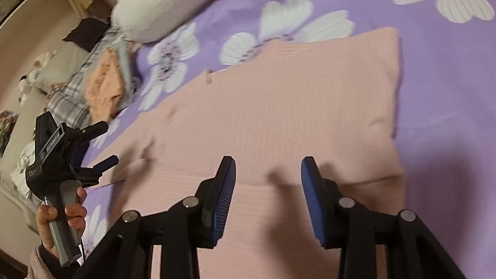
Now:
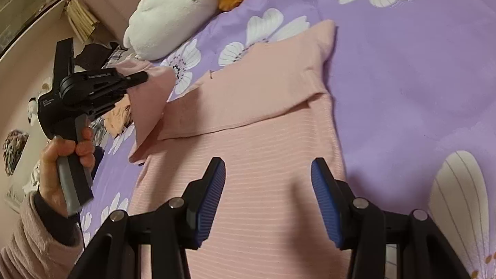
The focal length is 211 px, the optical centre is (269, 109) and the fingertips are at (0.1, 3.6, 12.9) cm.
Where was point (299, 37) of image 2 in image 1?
[344, 45]
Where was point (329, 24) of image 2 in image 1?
[393, 36]
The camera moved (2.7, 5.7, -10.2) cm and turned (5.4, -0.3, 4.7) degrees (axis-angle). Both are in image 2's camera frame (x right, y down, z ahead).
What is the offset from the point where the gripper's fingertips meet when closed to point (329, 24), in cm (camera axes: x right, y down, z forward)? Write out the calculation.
Same point in image 1: (393, 36)
Lens distortion: too large to triangulate
Depth by eye ≈ 27.0 cm
Right of the camera ≈ 8.4 cm
Down from the camera ≈ -11.9 cm
From the fingertips = (right, down, depth) - fingertips = (8.4, -11.9, 27.0) - (0.1, 3.6, 12.9) = (8.3, -15.5, 14.1) cm
Is that point where the fingertips would close? no
